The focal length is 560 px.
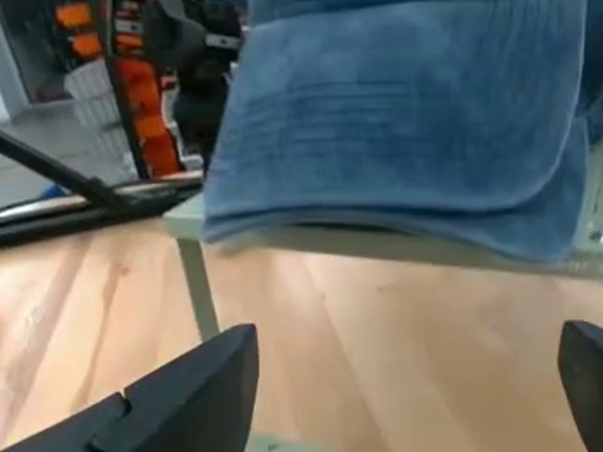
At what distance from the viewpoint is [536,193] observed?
0.194 meters

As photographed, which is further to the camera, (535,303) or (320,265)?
(320,265)

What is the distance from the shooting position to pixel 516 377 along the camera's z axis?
1.148 ft

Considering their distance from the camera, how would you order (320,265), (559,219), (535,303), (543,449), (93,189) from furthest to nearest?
(93,189) > (320,265) > (535,303) > (543,449) > (559,219)

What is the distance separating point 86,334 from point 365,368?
245 mm

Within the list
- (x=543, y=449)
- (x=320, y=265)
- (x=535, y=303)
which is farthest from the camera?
(x=320, y=265)

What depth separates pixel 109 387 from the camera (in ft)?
1.343

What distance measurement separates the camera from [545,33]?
0.210m

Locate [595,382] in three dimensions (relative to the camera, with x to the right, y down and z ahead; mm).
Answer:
(49, 26, 87)

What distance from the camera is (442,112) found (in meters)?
0.209

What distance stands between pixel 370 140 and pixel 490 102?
4.8cm

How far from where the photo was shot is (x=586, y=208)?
0.213 metres

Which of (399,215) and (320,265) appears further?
(320,265)

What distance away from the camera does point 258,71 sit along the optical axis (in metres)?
0.248

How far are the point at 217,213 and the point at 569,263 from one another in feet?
0.453

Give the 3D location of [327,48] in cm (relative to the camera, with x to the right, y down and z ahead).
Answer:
(1.1, -7.4, 23.5)

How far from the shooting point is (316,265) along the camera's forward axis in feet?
1.731

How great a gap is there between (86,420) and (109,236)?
0.640 meters

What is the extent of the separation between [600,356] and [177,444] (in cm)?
6.6

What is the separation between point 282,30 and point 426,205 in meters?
0.108

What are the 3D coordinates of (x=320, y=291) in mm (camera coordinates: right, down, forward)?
(17, 57, 482)

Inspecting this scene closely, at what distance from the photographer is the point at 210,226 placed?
0.778 ft

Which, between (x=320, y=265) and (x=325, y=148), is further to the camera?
(x=320, y=265)
